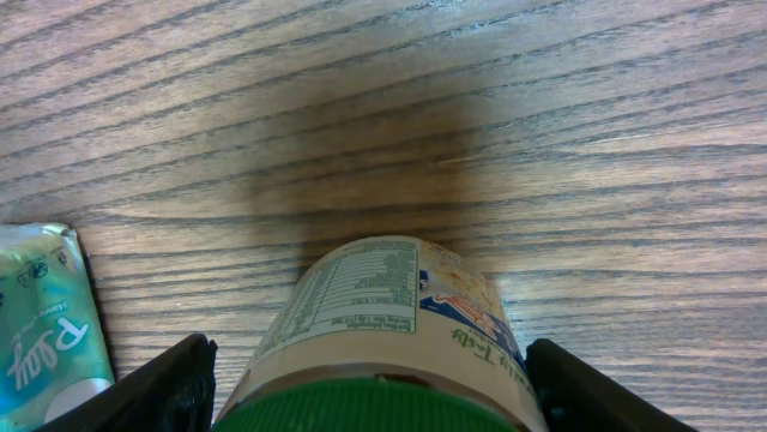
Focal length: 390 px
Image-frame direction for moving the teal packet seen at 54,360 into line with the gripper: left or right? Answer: Right.
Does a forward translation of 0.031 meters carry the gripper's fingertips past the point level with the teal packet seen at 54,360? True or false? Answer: True.
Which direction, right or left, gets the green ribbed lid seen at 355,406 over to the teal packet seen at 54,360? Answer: Left.
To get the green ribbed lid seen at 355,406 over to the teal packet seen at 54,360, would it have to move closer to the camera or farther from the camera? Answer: Farther.
